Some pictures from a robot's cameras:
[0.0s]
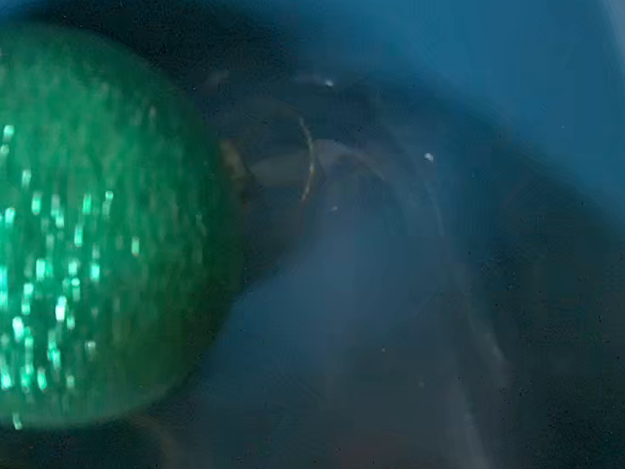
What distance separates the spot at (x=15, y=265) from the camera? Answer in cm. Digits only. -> 8.8
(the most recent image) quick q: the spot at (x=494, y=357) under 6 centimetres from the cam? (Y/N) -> N
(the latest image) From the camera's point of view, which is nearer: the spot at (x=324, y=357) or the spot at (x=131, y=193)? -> spot at (x=131, y=193)
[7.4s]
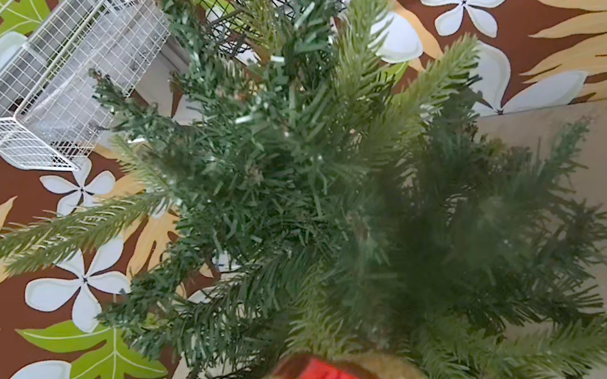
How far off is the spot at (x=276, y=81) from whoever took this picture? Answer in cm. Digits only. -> 18.1
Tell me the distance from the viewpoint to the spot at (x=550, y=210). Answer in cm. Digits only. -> 20.0
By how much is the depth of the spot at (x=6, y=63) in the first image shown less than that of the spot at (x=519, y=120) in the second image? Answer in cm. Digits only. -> 46.0
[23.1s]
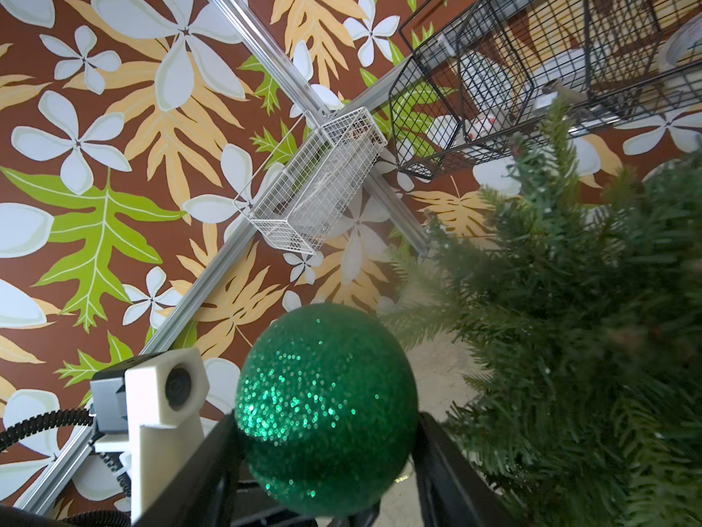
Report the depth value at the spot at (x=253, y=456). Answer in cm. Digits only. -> 8.2
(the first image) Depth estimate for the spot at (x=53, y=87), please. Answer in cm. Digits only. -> 8.9
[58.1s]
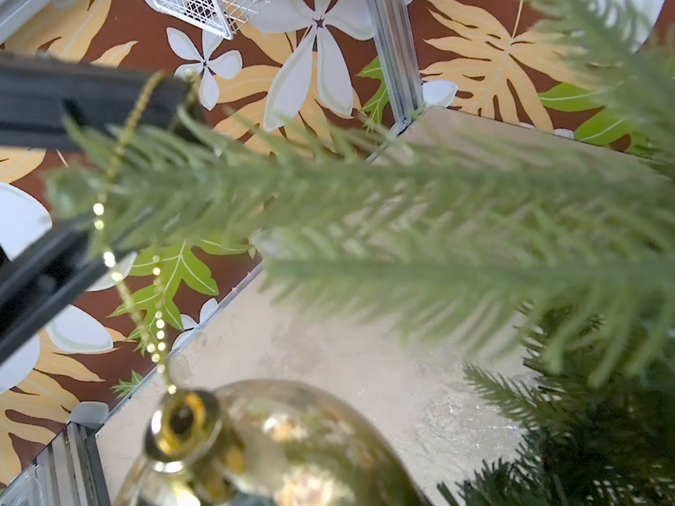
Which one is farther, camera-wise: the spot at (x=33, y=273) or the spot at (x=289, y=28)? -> spot at (x=289, y=28)
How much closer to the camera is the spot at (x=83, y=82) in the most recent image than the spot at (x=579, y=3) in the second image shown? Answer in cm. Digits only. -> 39.0
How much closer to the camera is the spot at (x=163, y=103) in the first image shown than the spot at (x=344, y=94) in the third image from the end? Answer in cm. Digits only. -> 9.6
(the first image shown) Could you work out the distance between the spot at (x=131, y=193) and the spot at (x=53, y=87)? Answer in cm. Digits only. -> 1.7
